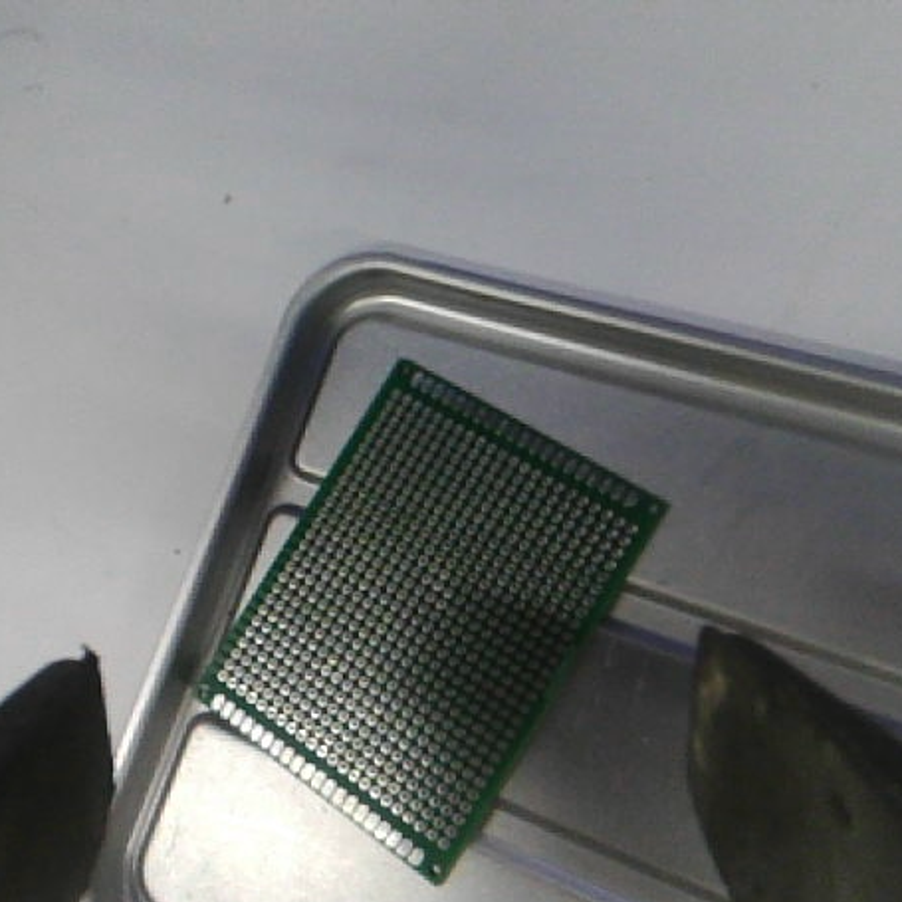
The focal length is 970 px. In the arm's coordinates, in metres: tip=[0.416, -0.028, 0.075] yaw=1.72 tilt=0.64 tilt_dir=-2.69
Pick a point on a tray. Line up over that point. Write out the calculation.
Tray: at (843, 526)
Spot straight below the gripper: (482, 712)
Offset right in the picture ≈ 0.064 m
Offset up in the picture ≈ 0.031 m
Picture right, in the arm's axes = (cos(yaw), sin(yaw)) = (cos(1.72), sin(1.72)) = (-0.149, 0.989)
Picture up, in the arm's axes = (-sin(yaw), cos(yaw)) = (-0.989, -0.149)
Move = offset right × picture right + offset up × picture up = 0.064 × (-0.149, 0.989) + 0.031 × (-0.989, -0.149) = (-0.040, 0.059) m
Goal = tip + move = (0.416, -0.028) + (-0.040, 0.059) = (0.376, 0.031) m
Length of the move = √((-0.040)² + 0.059²) = 0.071 m
Lined up before the move (within 0.02 m)? 0.071 ≥ 0.02, so no
